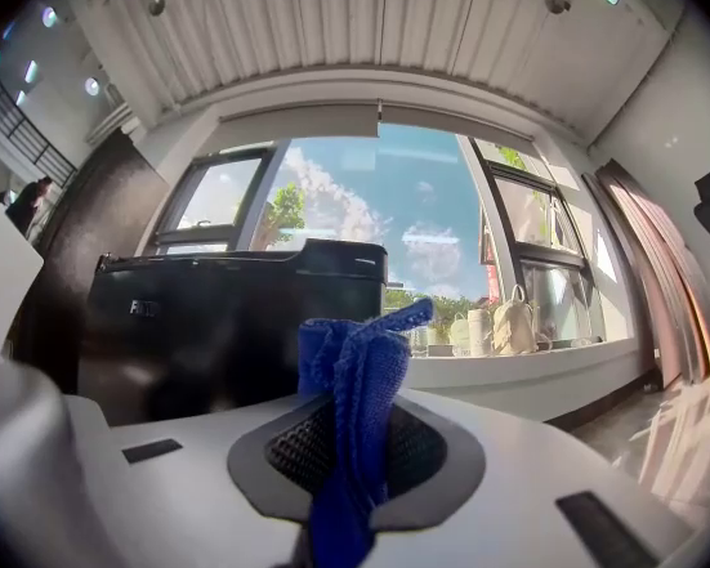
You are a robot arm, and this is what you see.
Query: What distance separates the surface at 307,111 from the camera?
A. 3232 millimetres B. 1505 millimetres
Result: B. 1505 millimetres
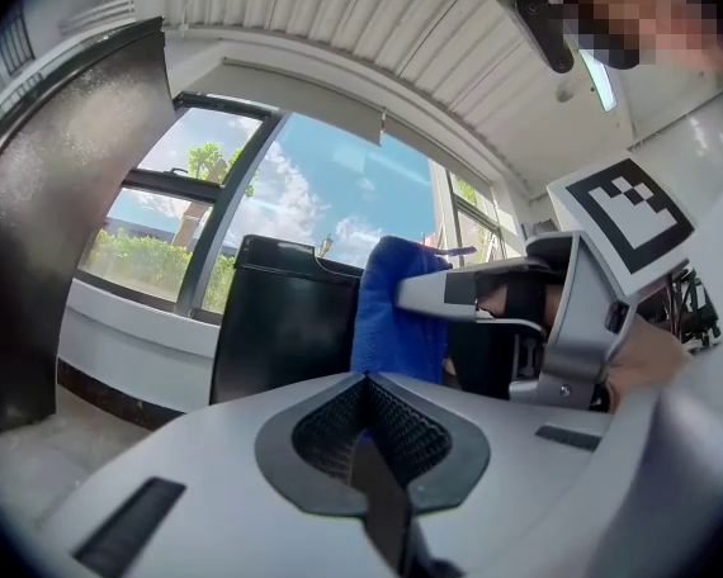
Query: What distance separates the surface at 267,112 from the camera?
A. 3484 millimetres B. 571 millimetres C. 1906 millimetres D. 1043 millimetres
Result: D. 1043 millimetres
